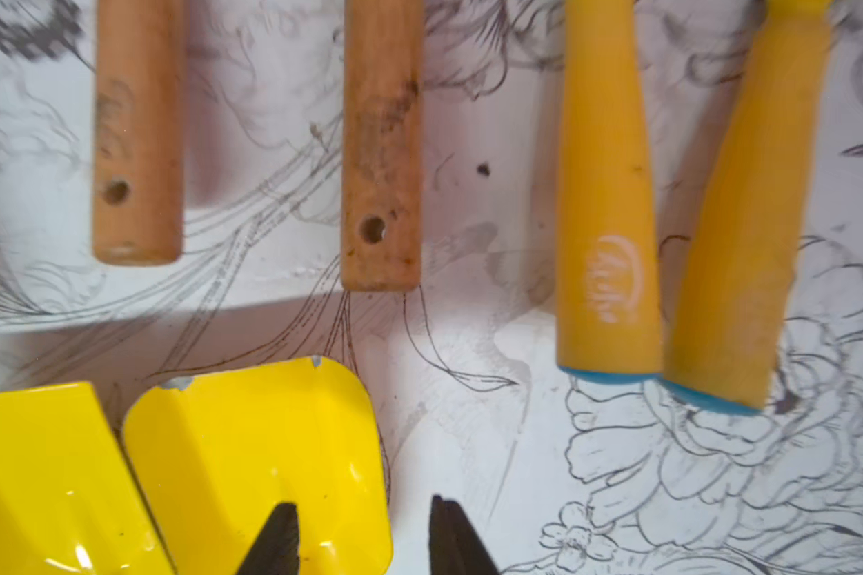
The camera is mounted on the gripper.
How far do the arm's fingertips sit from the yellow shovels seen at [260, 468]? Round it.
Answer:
6 centimetres
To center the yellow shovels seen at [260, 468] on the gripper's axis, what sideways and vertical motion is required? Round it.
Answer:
3 centimetres left, 3 centimetres down
